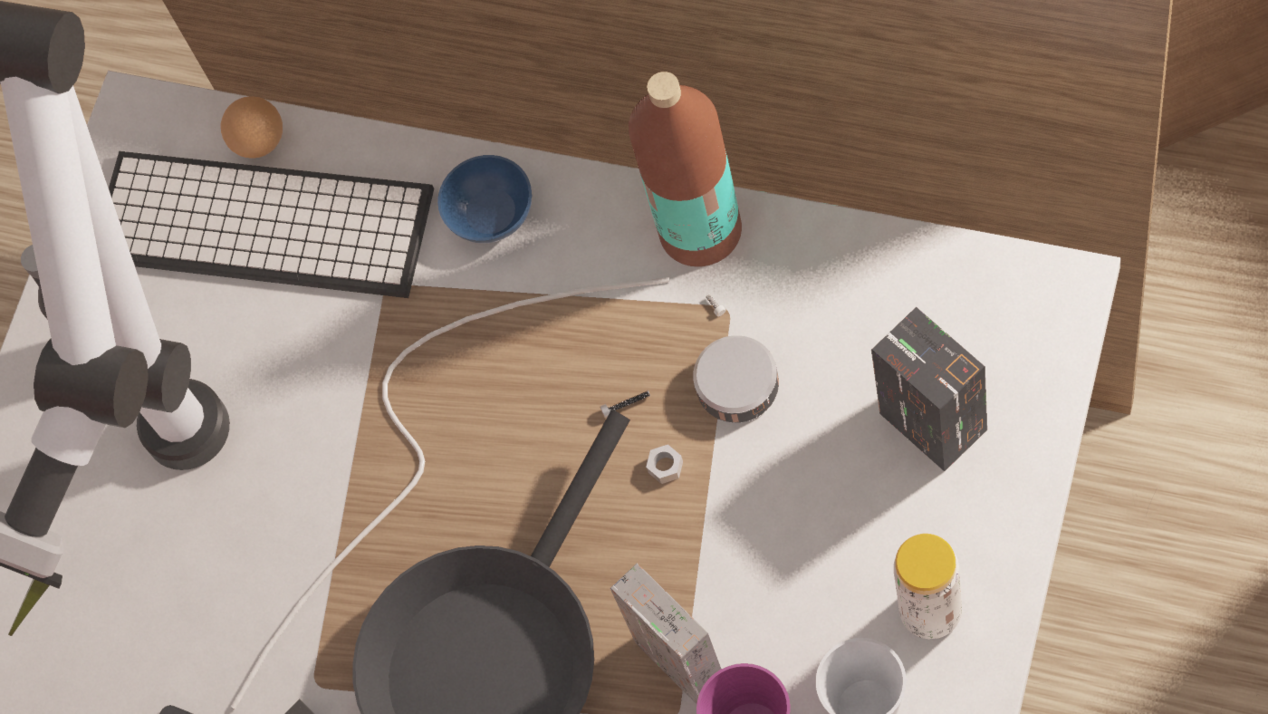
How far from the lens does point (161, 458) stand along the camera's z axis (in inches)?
107.11

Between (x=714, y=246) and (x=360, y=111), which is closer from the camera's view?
(x=714, y=246)

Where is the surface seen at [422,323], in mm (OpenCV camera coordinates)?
(-222, -36, 2775)

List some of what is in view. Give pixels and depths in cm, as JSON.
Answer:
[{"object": "nut", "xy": [660, 455], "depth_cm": 267.0}]

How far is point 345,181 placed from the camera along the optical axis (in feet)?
9.300

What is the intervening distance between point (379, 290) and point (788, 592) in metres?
0.548

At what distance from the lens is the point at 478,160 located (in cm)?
280.5

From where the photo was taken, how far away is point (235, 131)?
2.829m

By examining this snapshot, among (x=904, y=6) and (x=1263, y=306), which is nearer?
(x=904, y=6)

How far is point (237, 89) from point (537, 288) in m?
0.671

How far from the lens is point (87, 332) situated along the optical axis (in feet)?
7.512

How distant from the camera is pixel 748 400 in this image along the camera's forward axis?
2.653m

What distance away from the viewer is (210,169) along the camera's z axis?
2.863 meters

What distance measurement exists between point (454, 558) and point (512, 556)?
5.9 centimetres

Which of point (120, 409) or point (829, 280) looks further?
point (829, 280)

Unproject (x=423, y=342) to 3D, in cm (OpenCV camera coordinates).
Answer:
(-22.0, -1.6, 276.2)

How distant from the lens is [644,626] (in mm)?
2450

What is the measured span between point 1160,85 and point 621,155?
0.733m
